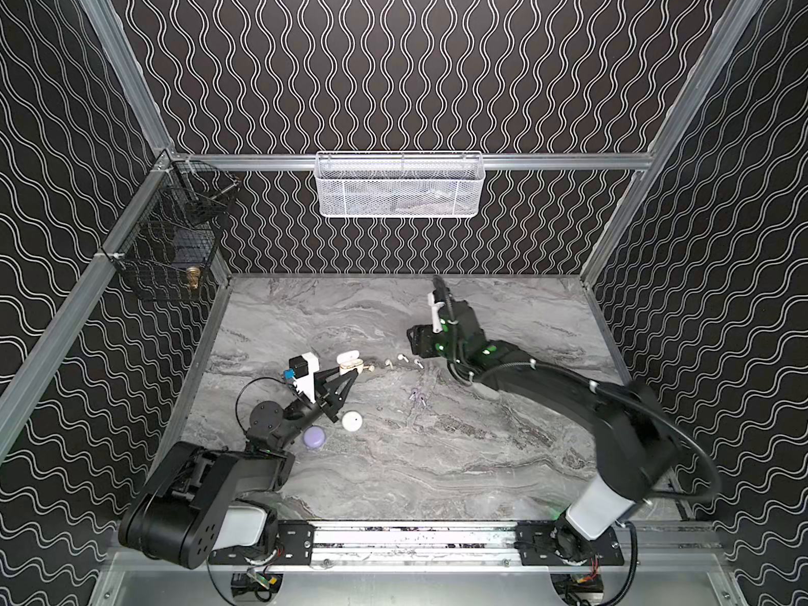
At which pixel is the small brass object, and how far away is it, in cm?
(193, 273), 82.8 cm
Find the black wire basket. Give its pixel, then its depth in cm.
(168, 242), 94.8 cm
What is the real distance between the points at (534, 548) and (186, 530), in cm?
64.7
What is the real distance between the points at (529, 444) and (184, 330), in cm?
93.3
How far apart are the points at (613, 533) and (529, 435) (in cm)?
23.8
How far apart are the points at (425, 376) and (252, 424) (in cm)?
48.7
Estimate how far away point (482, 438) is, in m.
0.903
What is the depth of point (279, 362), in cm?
103.4
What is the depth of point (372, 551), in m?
0.756
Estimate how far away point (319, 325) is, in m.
1.109
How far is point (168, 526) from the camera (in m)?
0.429
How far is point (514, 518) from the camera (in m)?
0.795
